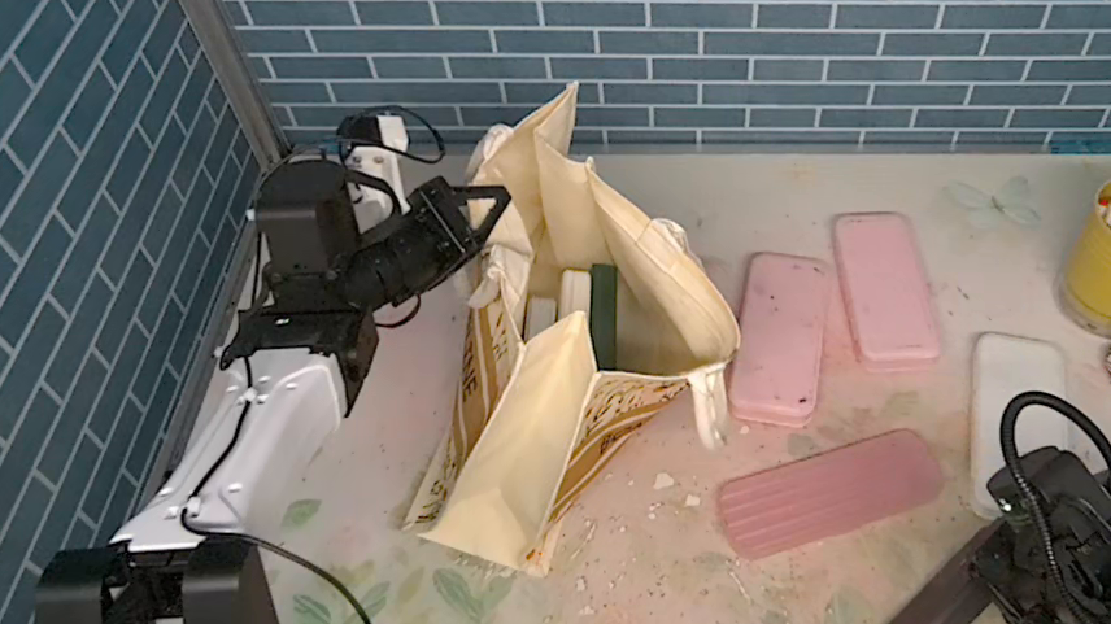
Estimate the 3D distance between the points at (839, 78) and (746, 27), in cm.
14.2
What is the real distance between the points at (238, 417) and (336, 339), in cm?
9.6
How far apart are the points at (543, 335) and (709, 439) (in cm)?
16.3
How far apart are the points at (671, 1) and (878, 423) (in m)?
0.523
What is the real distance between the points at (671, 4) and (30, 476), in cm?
77.1
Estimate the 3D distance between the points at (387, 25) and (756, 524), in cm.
70.2
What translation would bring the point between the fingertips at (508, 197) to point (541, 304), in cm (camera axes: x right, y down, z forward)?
0.8, 10.3, 13.2
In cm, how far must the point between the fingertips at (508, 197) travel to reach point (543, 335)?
17.5
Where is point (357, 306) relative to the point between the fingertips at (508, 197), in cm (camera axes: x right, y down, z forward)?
-7.4, 8.3, -16.4
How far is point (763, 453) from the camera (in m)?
0.971
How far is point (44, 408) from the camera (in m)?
0.827
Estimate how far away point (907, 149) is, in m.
1.272
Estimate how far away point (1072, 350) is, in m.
1.041
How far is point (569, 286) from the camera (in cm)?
98.8
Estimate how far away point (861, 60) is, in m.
1.164
